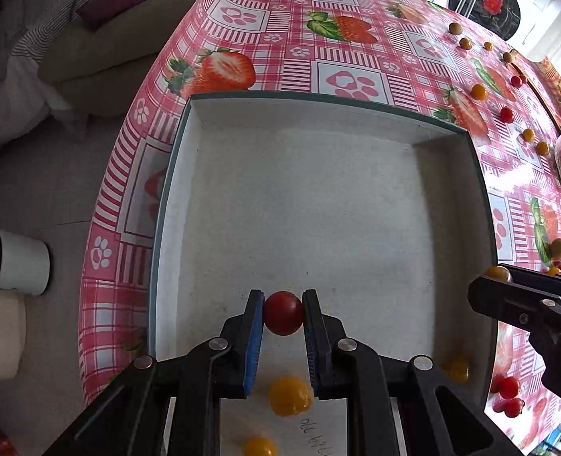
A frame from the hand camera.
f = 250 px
Along the camera's viewing axis, how much farther is the spot at [221, 156] than the spot at [345, 350]? Answer in metres. Answer: around 0.092 meters
From the camera, how far is the spot at [305, 87]? Answer in metres. Answer: around 0.190 meters
From the viewpoint of this shot, is the spot at [249, 253] under 0.3 meters away? Answer: yep
the depth at the spot at [332, 421]? Answer in metres. Answer: around 0.120 meters
Check: the spot at [299, 138] nearer than 0.4 meters to camera? Answer: yep
